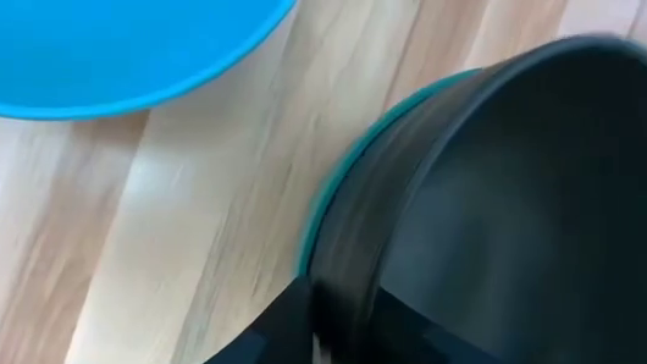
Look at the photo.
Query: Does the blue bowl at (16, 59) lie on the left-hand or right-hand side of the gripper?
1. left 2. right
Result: 1. left
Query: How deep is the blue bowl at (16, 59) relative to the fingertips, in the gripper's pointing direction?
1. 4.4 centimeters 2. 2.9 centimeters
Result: 2. 2.9 centimeters
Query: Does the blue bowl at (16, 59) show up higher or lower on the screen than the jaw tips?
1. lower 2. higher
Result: 2. higher
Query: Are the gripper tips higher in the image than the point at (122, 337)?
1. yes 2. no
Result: 1. yes
